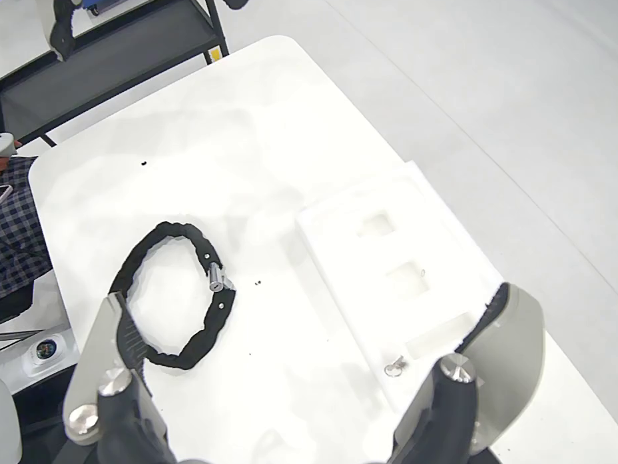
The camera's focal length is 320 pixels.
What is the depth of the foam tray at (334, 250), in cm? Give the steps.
True span ~ 21.3 cm
Edges: (343, 318), (478, 246)
Apparent span = sqrt((478 - 343)**2 + (318 - 246)**2) = 153 px
Depth = focal length * true span / apparent span = 320 * 21.3 / 153 = 44.5 cm
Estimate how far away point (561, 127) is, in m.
1.222
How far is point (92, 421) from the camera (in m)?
0.083
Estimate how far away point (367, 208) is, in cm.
47.3
